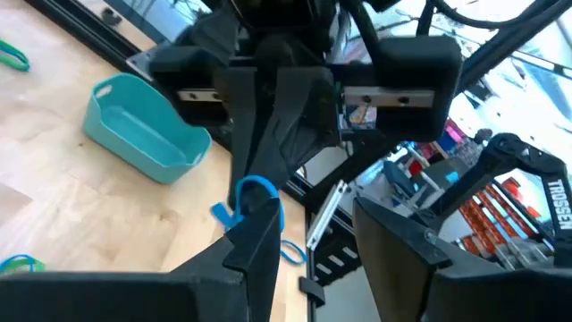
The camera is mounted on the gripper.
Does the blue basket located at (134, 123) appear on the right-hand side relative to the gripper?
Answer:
no
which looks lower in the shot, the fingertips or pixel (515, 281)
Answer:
pixel (515, 281)
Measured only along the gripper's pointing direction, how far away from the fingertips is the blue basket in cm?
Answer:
33
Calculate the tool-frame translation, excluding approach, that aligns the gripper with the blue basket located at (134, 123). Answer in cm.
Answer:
24 left, 4 down
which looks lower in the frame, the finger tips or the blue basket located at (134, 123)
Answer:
the finger tips
